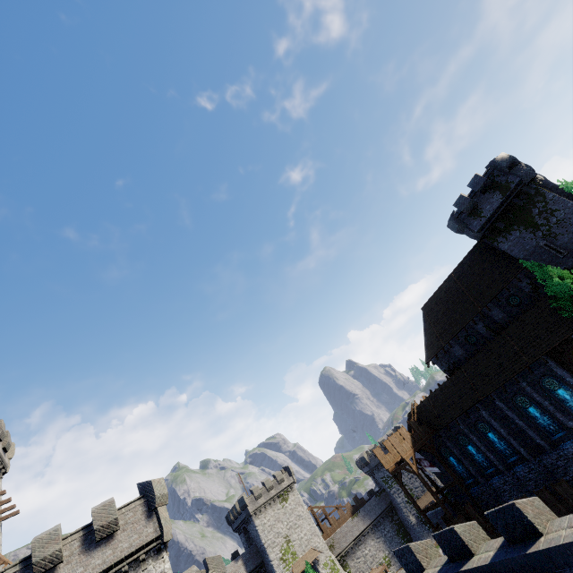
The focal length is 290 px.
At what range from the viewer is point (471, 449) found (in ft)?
99.8

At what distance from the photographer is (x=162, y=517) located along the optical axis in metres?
20.3

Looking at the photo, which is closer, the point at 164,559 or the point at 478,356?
the point at 164,559

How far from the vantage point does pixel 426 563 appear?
12.5 metres

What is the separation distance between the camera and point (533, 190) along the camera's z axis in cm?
2589

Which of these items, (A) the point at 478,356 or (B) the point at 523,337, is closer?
(B) the point at 523,337

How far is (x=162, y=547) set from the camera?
19.6 meters

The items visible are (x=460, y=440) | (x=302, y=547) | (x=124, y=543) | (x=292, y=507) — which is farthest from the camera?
(x=292, y=507)

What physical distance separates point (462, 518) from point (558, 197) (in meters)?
29.7

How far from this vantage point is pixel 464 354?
3228cm

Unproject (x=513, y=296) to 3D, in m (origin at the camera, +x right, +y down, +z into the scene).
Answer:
(22.50, 1.02, 28.41)

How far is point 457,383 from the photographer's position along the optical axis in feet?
103

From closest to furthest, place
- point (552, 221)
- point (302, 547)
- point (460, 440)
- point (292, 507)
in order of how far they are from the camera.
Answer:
point (552, 221), point (460, 440), point (302, 547), point (292, 507)

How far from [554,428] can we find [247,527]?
4959 cm

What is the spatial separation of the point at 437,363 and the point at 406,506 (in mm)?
38377

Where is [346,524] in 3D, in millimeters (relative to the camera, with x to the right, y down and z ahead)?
(11279, 44362, 53469)

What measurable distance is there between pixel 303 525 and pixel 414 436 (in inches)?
1342

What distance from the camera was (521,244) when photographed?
89.4ft

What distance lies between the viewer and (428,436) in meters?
31.5

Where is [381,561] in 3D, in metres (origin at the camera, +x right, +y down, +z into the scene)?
(16.91, 48.83, 50.81)

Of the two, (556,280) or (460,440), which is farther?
(460,440)

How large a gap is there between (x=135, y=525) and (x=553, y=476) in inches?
1329

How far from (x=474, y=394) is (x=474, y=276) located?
1255 cm
